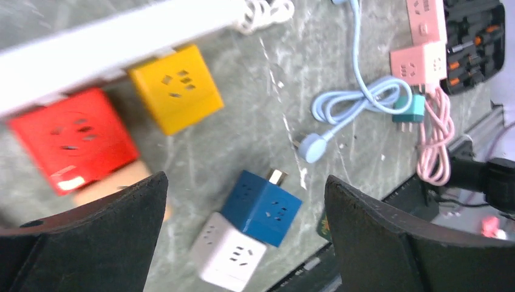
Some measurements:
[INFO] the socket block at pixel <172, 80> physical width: 0.059 m
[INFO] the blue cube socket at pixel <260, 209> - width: 0.076 m
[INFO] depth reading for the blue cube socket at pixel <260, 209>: 0.270 m
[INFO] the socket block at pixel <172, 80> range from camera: 0.213 m
